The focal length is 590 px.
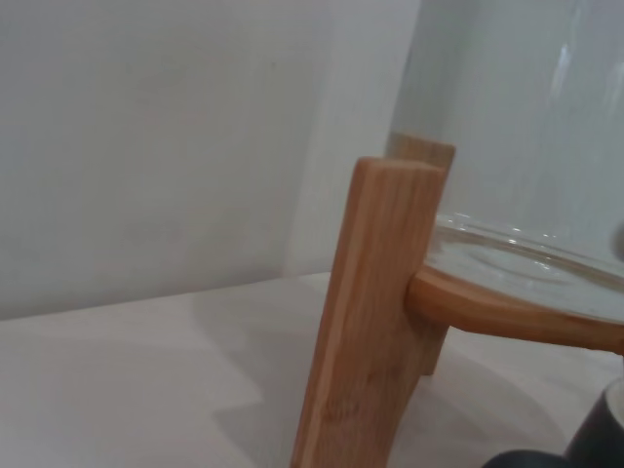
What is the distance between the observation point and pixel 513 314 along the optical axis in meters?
0.211

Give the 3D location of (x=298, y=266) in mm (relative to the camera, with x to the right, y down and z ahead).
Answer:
(-6, 26, 515)

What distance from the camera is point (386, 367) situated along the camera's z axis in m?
0.236

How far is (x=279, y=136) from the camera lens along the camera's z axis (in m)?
0.439

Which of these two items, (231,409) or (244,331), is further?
(244,331)

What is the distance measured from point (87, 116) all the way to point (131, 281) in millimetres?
117

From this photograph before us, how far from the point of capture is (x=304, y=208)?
491 millimetres

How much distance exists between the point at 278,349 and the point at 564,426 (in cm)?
17.7

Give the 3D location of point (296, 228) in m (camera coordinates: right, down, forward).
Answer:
(-0.007, -0.007, 0.494)

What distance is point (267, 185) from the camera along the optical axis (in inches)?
17.78

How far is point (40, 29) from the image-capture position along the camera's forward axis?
301mm

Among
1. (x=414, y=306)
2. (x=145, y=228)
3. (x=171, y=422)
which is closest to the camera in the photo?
(x=414, y=306)

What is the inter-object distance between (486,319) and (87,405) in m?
0.194

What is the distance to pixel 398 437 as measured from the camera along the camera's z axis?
31.4cm

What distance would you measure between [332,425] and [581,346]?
9.7 cm

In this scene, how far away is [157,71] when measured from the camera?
0.353 meters

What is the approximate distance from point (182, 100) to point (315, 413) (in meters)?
0.228

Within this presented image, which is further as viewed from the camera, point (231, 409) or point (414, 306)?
point (231, 409)

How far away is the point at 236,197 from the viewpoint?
435 mm

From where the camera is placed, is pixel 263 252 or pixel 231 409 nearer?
pixel 231 409

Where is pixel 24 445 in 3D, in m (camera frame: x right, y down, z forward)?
(-0.120, 0.089, 0.256)

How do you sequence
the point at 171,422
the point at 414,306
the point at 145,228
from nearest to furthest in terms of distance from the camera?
the point at 414,306 → the point at 171,422 → the point at 145,228

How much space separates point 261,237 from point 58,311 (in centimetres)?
16.1
